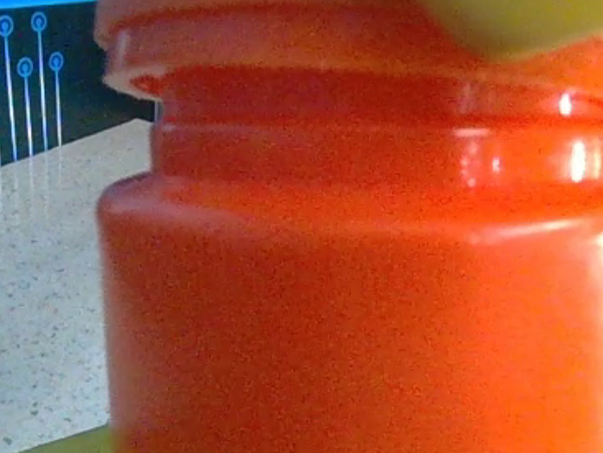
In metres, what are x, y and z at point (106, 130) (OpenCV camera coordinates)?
(-0.211, -0.105, 0.723)

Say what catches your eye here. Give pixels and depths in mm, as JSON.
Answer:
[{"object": "orange bottle", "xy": [381, 358], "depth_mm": 46}]

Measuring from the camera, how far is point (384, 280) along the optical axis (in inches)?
1.76

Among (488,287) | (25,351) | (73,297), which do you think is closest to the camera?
(488,287)

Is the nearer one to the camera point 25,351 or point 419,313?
point 419,313

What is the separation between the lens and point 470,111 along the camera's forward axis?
0.05m

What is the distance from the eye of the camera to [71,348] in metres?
0.40

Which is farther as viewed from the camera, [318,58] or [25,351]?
[25,351]

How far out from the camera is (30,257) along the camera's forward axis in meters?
0.49

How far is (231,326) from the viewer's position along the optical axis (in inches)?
1.89

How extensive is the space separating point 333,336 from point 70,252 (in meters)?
0.48

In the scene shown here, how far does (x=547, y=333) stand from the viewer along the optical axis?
0.05 m

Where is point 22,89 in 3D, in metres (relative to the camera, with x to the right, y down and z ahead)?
(-0.253, -0.125, 0.610)

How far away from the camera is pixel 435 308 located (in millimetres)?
45

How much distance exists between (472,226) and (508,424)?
15 mm

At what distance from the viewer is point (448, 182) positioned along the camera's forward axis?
47mm

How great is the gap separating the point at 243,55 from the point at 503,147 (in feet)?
0.07
